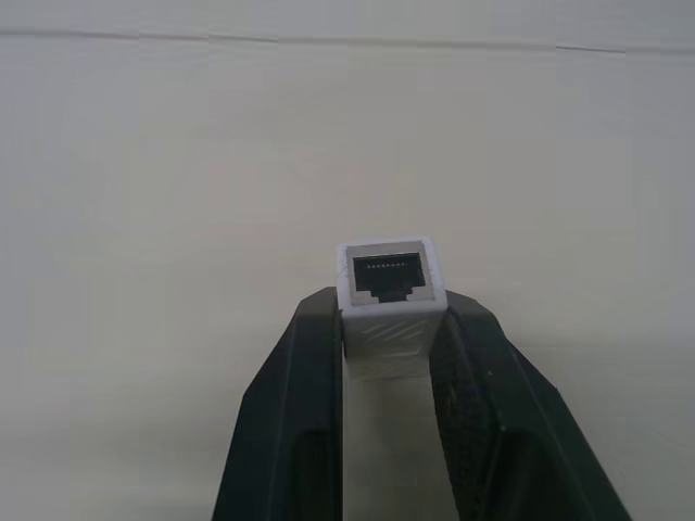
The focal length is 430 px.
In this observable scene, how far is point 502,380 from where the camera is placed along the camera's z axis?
0.06m

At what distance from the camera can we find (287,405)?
6.1 cm

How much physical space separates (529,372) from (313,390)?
0.03 metres

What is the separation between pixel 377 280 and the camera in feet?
0.28

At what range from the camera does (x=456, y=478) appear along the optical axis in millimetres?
72

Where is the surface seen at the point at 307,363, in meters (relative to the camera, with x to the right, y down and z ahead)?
(-0.006, 0.016, 0.067)

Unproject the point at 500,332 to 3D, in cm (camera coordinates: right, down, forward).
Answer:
(2.6, 1.2, 7.2)

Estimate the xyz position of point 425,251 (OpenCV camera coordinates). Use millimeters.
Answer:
(16, -2, 86)

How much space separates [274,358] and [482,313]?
0.04 metres

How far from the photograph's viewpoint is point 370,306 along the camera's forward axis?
0.08 metres

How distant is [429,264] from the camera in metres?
0.09

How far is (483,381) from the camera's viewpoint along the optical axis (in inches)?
2.49

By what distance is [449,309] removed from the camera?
8.0cm

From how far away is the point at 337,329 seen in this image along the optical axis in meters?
0.08
